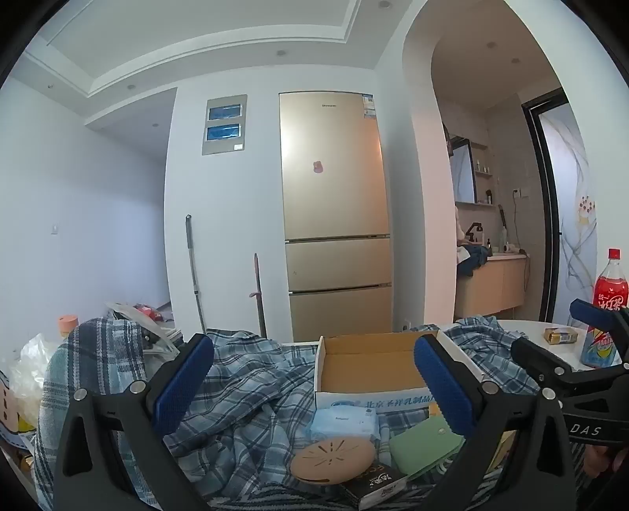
The z-distance from the camera to the spot at pixel (178, 121) is 1.46 m.
The z-distance from the camera to the spot at pixel (320, 361) is 0.37 m.
The z-distance from the camera to the spot at pixel (277, 253) is 1.64 m.
The z-distance from the camera to the spot at pixel (346, 203) is 1.14 m.
